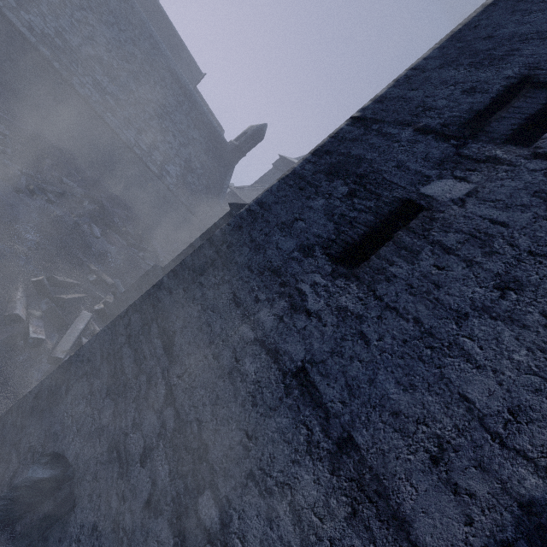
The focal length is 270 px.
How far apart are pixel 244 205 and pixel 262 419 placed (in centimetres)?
594

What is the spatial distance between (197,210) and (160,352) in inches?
755

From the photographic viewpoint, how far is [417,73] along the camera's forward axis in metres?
3.38

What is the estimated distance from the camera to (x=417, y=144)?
2.70 metres

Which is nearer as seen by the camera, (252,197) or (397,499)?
(397,499)

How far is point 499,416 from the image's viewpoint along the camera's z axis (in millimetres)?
1377

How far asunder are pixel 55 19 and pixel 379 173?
19861mm

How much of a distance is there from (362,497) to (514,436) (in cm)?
81

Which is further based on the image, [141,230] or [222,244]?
[141,230]

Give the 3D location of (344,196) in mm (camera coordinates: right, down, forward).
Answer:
(718, -788, 2785)

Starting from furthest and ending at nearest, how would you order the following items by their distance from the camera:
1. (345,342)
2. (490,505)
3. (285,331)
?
(285,331), (345,342), (490,505)

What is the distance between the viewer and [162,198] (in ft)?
63.1

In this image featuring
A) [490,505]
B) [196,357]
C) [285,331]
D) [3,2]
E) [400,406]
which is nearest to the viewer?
[490,505]

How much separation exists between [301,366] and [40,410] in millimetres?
3246

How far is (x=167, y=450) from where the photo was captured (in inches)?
83.8

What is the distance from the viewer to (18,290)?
5418 millimetres

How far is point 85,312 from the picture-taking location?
6.38 meters

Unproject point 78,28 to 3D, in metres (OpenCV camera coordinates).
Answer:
(-10.36, -12.99, 14.51)

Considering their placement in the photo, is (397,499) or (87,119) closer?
(397,499)

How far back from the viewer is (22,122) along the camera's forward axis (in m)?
12.5

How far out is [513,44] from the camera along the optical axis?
286 centimetres

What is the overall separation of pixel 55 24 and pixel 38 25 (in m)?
0.95

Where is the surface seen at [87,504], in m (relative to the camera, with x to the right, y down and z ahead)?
(-1.49, 1.85, 2.19)
